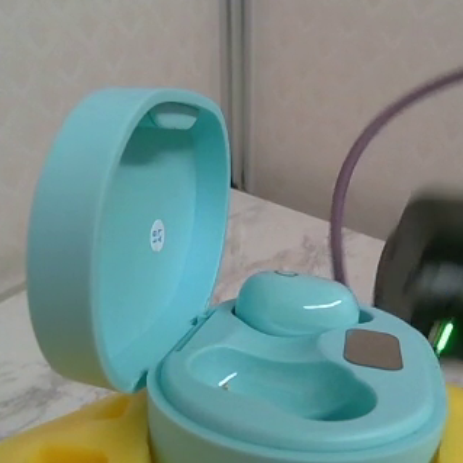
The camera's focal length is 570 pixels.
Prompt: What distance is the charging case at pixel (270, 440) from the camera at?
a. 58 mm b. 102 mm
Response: a

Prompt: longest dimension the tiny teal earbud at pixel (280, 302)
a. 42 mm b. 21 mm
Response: b

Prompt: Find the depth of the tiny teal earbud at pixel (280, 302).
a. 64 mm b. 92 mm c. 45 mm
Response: b

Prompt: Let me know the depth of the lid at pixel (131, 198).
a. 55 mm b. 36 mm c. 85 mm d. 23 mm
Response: c

